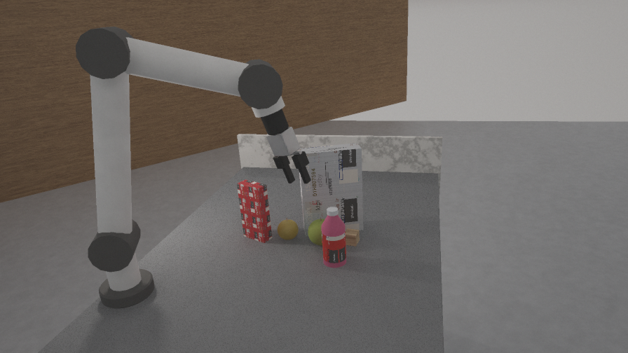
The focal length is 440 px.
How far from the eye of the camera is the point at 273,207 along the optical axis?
1582 mm

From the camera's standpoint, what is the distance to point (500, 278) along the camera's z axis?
242.1 cm

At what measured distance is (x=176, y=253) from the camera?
1.32 metres

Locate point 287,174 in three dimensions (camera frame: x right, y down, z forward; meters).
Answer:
(-0.070, -0.005, 1.127)

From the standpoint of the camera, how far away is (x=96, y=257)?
1037 millimetres

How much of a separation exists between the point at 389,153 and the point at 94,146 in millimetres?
1160

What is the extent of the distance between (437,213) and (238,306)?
2.429 ft

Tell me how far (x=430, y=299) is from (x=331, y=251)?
283 mm

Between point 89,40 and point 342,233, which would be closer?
point 89,40

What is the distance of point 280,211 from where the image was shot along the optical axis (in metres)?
1.55

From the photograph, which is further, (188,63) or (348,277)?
(348,277)

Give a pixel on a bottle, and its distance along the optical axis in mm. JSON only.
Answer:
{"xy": [333, 239], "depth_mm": 1166}

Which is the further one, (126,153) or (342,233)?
(342,233)

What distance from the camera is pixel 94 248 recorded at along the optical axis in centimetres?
102.9

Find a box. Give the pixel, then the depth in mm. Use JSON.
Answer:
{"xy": [333, 184], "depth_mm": 1317}

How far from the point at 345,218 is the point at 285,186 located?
0.46 m

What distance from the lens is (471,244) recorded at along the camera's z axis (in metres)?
2.76

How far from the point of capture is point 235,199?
1672mm

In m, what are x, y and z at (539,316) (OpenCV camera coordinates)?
(1.097, 0.681, 2.122)
